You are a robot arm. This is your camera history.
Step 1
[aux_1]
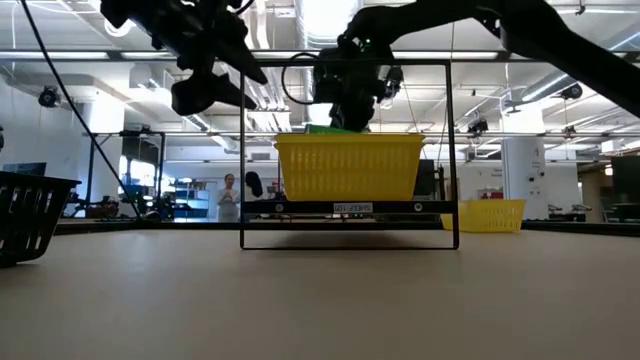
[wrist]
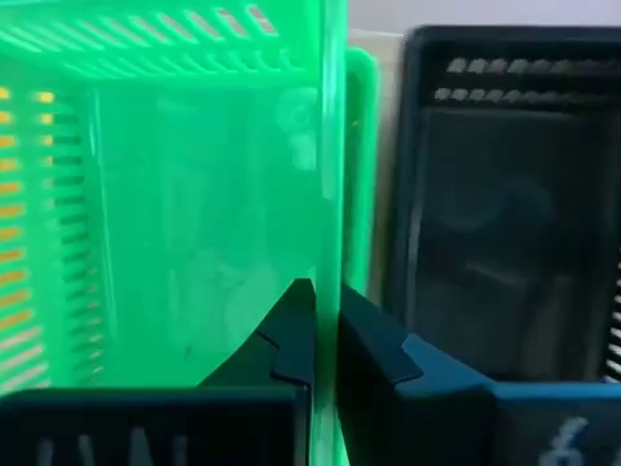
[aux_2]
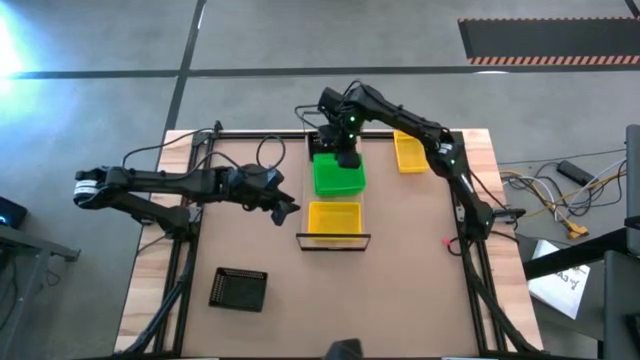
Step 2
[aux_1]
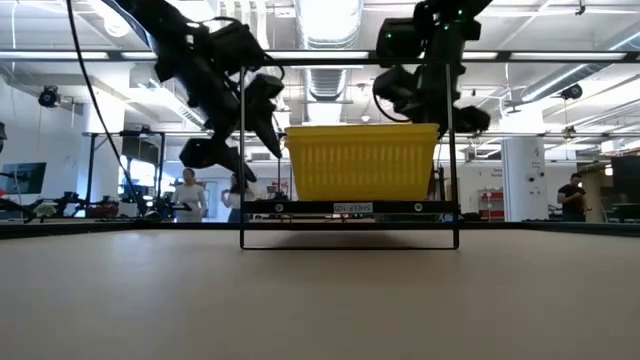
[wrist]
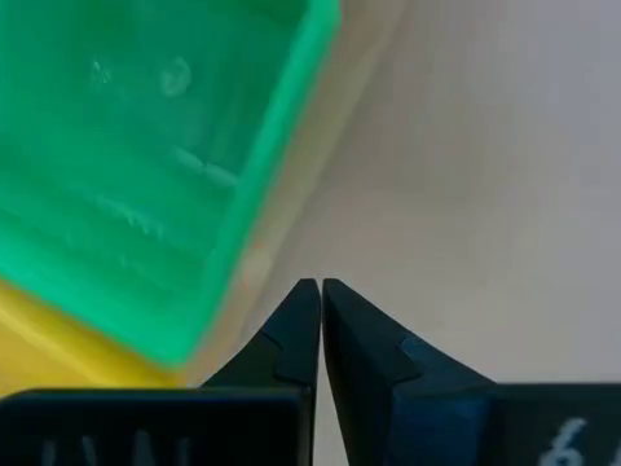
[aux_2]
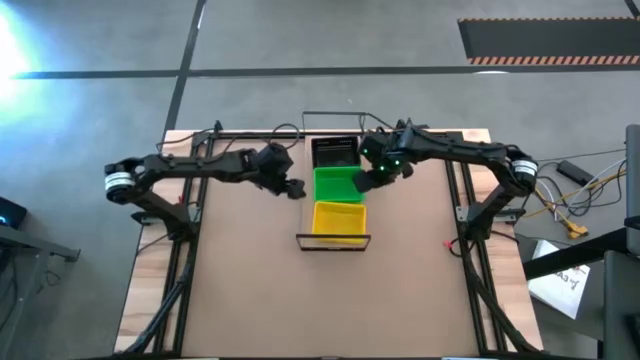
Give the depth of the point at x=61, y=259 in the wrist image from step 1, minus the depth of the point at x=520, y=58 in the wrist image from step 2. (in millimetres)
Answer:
-37
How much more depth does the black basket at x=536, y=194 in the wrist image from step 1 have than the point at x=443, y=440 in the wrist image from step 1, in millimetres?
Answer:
165
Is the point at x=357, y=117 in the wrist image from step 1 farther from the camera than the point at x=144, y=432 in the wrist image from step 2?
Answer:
yes
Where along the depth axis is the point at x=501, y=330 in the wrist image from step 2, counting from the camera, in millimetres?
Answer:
228
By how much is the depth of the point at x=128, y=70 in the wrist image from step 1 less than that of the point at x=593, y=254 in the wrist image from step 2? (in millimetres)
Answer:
57
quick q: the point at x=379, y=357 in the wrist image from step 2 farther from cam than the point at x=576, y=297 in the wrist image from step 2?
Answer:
no
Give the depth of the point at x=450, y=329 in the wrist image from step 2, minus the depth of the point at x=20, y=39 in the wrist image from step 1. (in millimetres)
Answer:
112
